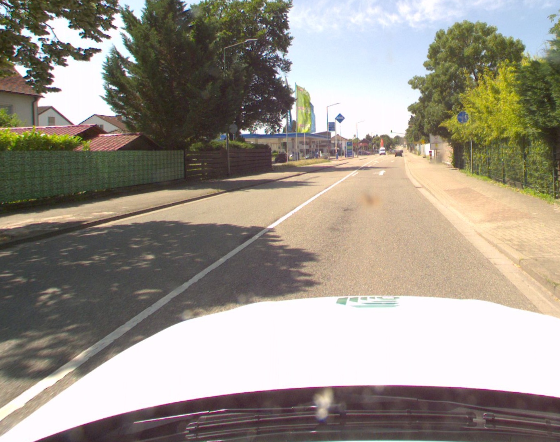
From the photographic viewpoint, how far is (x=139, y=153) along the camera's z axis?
19204 mm

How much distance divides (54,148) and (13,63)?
5.50 m

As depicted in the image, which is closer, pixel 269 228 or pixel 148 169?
pixel 269 228

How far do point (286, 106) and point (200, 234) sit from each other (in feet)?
103

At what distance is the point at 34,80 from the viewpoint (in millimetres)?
8636

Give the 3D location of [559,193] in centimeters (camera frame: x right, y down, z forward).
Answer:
(723, -60, 894)

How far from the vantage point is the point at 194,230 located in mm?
9007

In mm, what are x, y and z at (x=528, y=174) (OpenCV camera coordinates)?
(8047, -1375, 11287)

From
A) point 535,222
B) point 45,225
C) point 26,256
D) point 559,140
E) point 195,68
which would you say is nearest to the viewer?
point 535,222

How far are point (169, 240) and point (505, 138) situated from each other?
12081mm

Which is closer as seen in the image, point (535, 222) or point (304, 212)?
point (535, 222)

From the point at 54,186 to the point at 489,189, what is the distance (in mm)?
13985

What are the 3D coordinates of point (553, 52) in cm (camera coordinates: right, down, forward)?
(506, -302, 602)

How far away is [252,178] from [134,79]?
9.16m

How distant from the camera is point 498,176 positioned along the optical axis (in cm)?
1453

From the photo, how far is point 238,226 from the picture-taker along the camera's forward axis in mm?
9003

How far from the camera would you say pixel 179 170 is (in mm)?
20932

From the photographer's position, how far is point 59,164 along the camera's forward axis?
1413 centimetres

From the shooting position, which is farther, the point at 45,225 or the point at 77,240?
the point at 45,225

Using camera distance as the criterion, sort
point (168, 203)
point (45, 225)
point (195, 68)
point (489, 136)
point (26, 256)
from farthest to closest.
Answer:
point (195, 68)
point (489, 136)
point (168, 203)
point (45, 225)
point (26, 256)

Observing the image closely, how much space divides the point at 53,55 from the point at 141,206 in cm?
535

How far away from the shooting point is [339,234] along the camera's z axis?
24.0 ft

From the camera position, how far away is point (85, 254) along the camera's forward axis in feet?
24.3
